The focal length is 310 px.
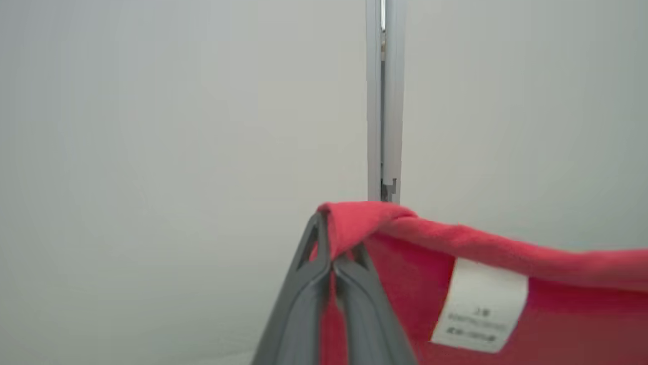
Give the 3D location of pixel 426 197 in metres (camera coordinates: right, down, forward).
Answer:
(0.235, 0.034, 0.689)

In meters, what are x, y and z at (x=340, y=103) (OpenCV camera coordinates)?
(0.034, -0.158, 0.624)

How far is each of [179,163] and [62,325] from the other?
0.43m

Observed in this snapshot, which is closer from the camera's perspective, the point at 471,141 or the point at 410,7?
the point at 410,7

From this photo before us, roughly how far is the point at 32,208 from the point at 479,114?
90.8cm

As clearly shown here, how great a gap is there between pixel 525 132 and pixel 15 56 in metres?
1.00

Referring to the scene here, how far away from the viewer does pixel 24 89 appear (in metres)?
0.53

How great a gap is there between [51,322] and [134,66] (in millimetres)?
547

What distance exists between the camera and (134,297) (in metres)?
0.64

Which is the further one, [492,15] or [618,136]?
[618,136]

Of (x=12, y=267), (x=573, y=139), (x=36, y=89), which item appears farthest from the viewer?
(x=573, y=139)

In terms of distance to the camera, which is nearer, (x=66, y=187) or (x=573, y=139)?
(x=66, y=187)

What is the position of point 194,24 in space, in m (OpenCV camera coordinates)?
(-0.226, -0.275, 0.552)

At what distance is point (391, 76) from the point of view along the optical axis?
0.62 metres

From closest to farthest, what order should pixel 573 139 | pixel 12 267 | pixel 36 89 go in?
pixel 36 89 → pixel 12 267 → pixel 573 139

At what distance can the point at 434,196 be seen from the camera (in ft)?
2.27

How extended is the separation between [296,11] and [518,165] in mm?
592

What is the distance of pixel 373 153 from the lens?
2.159 ft

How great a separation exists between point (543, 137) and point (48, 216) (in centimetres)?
105.2

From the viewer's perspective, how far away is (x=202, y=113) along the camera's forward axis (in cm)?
58.6

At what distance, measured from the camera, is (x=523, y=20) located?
2.049 ft

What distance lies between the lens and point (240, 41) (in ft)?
1.87

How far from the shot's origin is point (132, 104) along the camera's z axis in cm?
56.2
